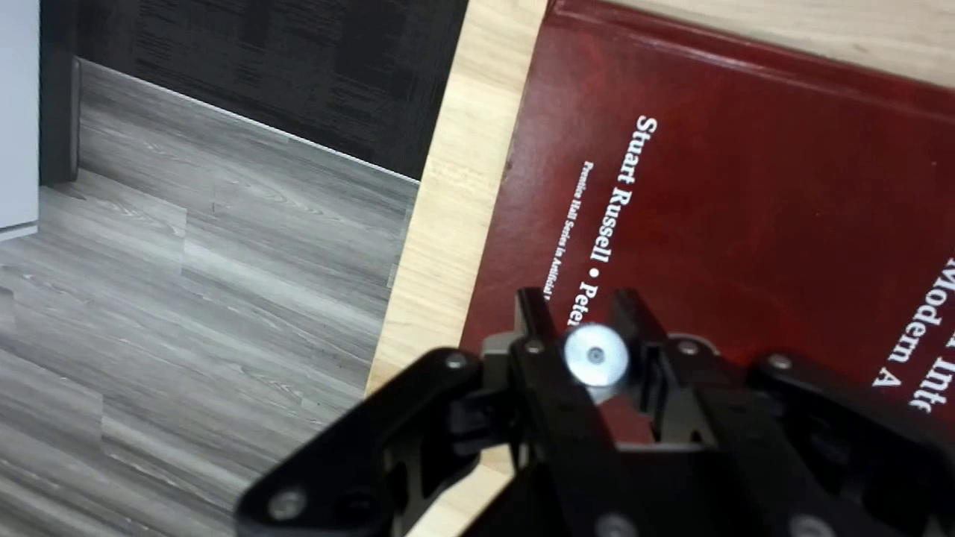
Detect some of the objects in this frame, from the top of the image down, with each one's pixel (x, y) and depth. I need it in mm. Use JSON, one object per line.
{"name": "white cabinet", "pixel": [19, 19], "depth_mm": 1191}
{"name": "black mat", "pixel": [365, 80], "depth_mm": 1173}
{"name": "dark red book", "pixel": [759, 198], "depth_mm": 220}

